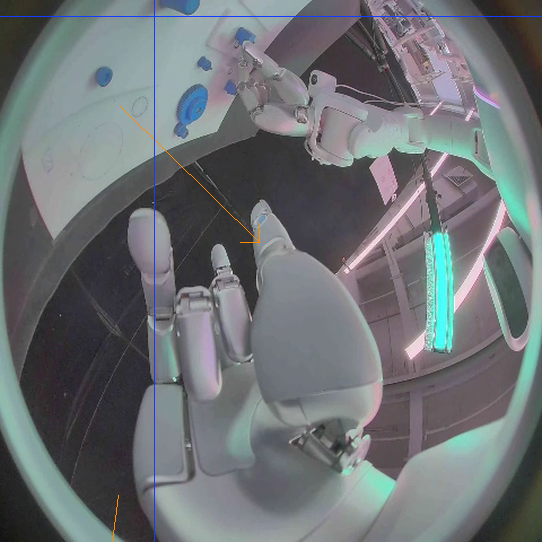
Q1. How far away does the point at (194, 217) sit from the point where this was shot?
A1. 86.8 centimetres

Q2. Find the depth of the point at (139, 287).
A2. 59.2 centimetres

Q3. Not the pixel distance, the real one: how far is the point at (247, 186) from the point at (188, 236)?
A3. 48.9 centimetres

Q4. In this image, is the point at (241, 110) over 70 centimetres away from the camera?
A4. no

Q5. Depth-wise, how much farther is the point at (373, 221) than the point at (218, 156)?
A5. 18.7 centimetres

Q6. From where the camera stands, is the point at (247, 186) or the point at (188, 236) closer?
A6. the point at (188, 236)

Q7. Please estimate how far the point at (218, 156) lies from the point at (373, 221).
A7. 127.6 centimetres

